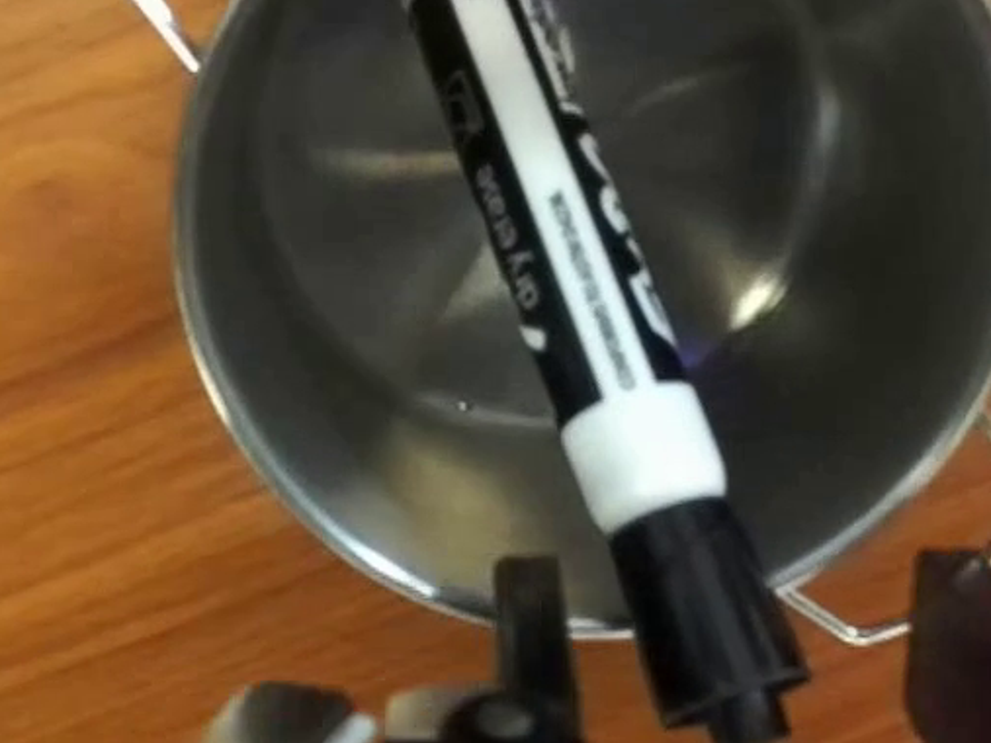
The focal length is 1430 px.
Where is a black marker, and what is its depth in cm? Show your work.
Pixel: (552, 196)
Opposite edges: (524, 335), (651, 286)
Apparent span = √((651 - 524)² + (335 - 286)²) = 136 px
Actual span ≈ 1.6 cm
Depth = focal length × actual span / apparent span = 1430 × 1.6 / 136 = 16.8 cm
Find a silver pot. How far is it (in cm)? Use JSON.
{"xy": [921, 126], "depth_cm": 18.2}
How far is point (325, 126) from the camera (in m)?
0.21
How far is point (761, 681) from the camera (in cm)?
15.2
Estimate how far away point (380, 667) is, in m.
0.25
